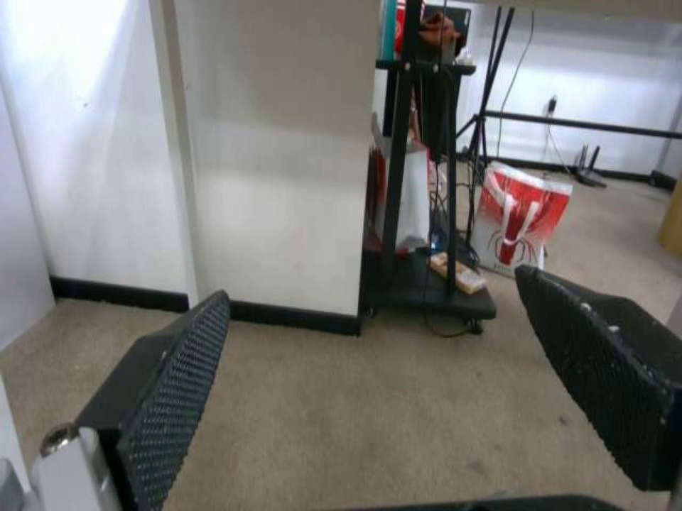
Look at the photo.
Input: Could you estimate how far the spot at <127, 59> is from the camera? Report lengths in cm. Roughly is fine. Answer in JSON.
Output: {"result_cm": 80}
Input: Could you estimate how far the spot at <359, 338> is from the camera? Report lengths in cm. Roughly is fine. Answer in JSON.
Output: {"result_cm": 100}
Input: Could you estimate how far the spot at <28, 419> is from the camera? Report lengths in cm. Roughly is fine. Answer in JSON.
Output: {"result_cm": 71}
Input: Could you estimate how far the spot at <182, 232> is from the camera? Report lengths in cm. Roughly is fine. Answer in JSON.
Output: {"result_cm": 83}
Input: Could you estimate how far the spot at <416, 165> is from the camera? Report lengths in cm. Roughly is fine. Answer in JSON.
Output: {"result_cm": 108}
